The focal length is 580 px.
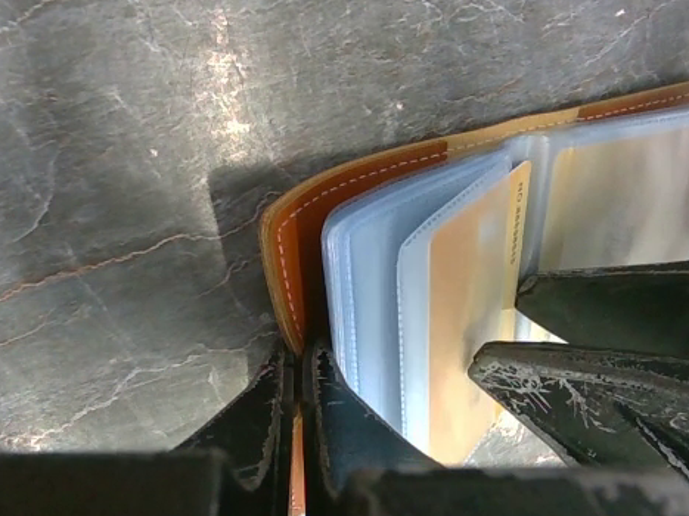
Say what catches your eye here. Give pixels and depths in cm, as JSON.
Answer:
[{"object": "card holder", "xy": [295, 242], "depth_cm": 12.2}]

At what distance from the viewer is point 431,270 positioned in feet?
0.437

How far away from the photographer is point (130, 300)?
0.416 feet

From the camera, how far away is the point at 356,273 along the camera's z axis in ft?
0.402

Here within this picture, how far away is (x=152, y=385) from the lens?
0.452 ft

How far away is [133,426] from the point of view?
14.0 cm

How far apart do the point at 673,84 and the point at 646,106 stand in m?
0.017

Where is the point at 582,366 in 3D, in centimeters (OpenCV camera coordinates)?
(5.5, 2.5, 13.5)

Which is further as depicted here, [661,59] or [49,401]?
[661,59]

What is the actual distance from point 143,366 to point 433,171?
0.083 m

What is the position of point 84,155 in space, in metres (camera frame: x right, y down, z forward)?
(-0.051, -0.020, 0.110)

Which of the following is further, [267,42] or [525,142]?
[525,142]

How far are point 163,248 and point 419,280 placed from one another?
2.27 inches

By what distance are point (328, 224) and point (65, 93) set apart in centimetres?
5.6

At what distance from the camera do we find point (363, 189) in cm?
13.2

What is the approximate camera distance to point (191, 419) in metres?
0.148

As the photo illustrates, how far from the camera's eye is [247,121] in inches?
4.86

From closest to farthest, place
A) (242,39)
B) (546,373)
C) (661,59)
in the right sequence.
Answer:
(242,39)
(546,373)
(661,59)
